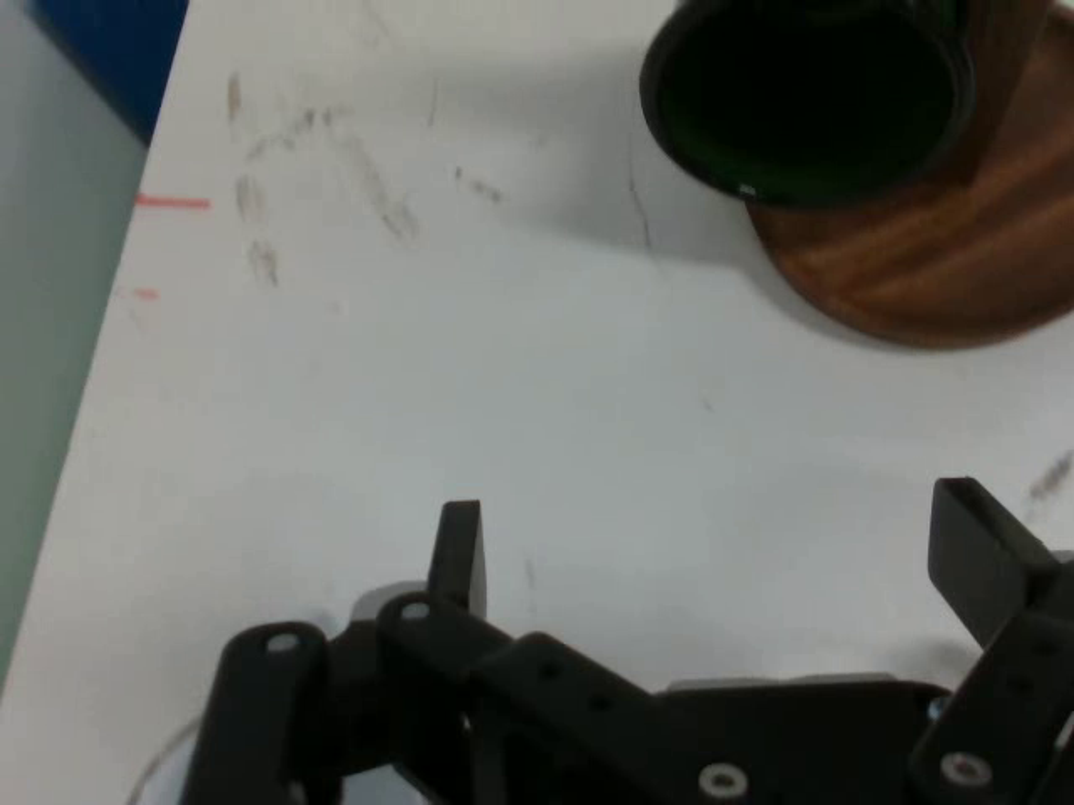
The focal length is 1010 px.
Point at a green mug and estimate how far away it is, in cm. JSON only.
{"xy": [784, 101], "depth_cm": 34.6}
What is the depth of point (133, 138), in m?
0.69
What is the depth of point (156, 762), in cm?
34.0
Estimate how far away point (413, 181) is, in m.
0.41
